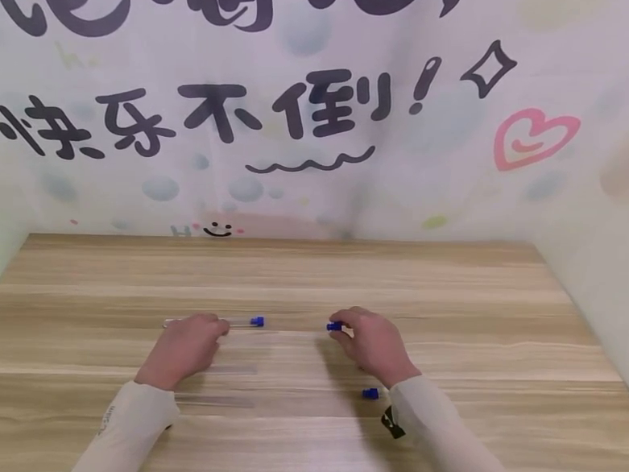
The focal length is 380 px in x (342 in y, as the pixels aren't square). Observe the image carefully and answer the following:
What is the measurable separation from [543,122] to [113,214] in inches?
28.48

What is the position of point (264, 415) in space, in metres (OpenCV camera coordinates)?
(-0.068, 0.269, 0.516)

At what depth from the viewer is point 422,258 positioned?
76.2cm

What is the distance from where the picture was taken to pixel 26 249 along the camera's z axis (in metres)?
0.673

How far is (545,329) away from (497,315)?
0.078 m

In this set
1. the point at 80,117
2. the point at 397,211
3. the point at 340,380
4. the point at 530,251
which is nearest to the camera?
the point at 80,117

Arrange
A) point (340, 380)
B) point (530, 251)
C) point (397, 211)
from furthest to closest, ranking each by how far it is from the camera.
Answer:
point (530, 251), point (397, 211), point (340, 380)

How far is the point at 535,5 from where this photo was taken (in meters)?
0.469

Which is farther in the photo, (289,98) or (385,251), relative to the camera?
(385,251)

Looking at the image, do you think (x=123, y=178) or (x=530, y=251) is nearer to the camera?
(x=123, y=178)

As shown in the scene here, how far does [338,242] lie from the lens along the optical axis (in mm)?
783

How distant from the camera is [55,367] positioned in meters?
0.528

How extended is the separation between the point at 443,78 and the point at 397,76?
0.067 m

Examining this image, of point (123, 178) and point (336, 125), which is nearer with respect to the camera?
point (336, 125)

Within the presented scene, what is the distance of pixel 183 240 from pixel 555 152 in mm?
656

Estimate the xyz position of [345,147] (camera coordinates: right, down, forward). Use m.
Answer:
(0.044, -0.145, 0.578)

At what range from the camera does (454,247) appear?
0.793m

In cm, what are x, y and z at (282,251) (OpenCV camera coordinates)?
(-6.4, 3.3, 74.0)

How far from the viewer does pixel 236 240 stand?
74.6 cm

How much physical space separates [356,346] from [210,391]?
0.731ft

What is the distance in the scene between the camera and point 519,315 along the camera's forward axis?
694mm

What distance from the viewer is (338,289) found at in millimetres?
678

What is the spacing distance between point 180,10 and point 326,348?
53.0 centimetres
